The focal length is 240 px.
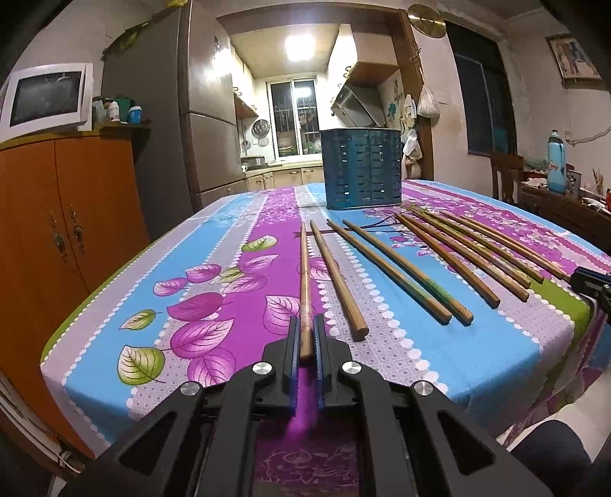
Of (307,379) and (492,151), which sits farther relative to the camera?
(492,151)

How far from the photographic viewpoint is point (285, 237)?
0.294 metres

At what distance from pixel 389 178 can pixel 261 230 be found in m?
0.241

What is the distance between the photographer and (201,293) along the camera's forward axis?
7.31 inches

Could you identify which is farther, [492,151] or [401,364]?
[492,151]

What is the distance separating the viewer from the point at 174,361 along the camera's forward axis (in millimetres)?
114

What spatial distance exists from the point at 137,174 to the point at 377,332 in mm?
1151

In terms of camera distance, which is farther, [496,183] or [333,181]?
[496,183]

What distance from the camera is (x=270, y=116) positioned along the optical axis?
126.03 inches

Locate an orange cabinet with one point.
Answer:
(57,229)

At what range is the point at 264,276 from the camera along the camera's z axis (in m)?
0.204

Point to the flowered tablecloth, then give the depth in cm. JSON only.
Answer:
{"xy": [237, 268], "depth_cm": 22.5}

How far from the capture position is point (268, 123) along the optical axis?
3.177m

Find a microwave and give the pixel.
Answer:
(46, 99)

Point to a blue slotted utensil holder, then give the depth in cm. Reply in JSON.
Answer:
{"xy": [361, 168], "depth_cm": 36.7}

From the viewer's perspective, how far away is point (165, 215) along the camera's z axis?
894 millimetres

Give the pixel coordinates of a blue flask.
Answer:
(556, 163)

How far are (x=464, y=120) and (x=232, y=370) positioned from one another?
2058 mm

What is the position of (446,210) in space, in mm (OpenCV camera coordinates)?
(248, -86, 351)

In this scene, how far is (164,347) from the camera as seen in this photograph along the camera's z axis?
12.5 centimetres

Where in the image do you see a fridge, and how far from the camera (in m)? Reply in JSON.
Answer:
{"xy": [206, 115], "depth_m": 0.852}

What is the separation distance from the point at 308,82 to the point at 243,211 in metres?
3.750

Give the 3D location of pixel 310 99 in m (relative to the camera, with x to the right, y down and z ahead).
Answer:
(0.093, -2.593, 3.160)
